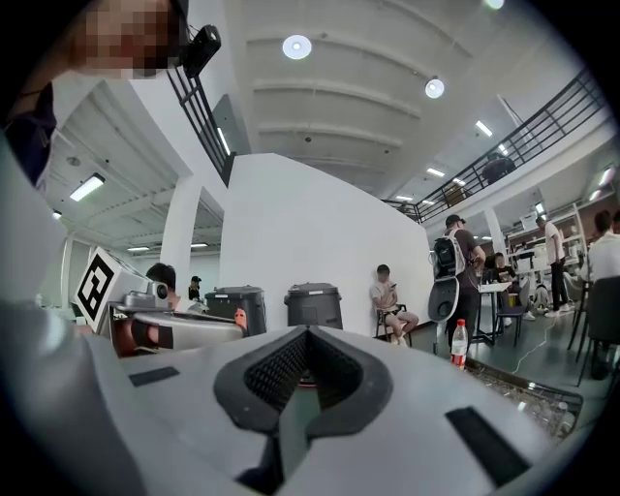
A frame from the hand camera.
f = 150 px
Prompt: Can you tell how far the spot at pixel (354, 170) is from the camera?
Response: 618.9 centimetres.

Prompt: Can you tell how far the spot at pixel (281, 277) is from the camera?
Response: 206.9 centimetres.

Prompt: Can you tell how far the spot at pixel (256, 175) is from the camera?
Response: 236.1 centimetres.

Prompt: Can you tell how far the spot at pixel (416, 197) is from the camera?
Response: 708.2 centimetres.

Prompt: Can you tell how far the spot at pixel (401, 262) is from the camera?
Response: 245.8 centimetres.

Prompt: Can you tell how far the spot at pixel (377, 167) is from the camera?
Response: 597.6 centimetres.

